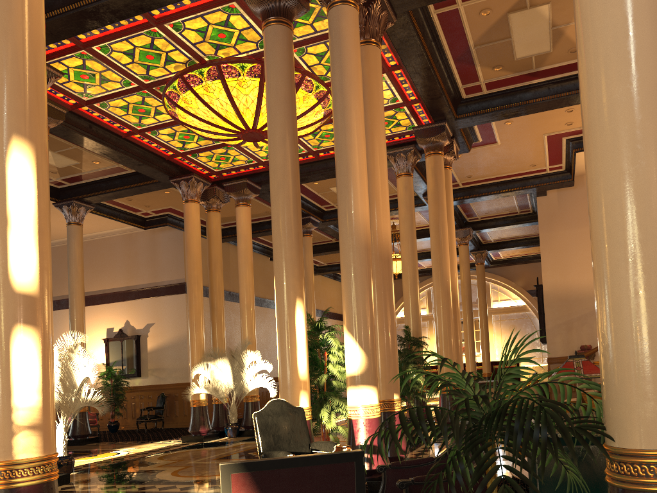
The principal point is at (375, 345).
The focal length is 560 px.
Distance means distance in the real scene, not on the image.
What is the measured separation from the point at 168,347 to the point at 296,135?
1192 centimetres

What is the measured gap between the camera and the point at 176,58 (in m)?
8.42

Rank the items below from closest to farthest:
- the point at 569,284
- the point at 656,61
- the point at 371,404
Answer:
the point at 656,61 → the point at 371,404 → the point at 569,284

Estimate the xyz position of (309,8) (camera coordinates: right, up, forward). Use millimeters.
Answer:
(-822, 4102, 6787)

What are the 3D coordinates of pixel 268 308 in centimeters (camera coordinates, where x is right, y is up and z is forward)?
(-402, 144, 2148)

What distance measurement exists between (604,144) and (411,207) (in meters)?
9.89

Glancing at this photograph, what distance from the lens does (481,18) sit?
799 cm

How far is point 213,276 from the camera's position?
13187 mm

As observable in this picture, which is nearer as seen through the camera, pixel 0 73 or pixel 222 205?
pixel 0 73

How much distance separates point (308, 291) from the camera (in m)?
16.2

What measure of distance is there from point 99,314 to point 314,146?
10.0 metres

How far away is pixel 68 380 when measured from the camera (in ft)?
26.5

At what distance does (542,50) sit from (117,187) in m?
9.66

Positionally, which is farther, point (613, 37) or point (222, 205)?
point (222, 205)

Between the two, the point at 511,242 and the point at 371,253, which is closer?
the point at 371,253

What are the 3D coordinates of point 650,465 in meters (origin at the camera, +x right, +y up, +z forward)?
(0.98, -0.42, 1.96)

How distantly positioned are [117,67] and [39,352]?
284 inches

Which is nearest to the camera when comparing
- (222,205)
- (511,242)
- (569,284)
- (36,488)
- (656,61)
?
(656,61)

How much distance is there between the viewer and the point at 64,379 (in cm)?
830

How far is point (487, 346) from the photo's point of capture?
74.0 feet

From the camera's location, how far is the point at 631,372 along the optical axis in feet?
6.58

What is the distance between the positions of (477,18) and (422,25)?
0.82m

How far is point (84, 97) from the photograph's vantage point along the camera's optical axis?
9.34 m
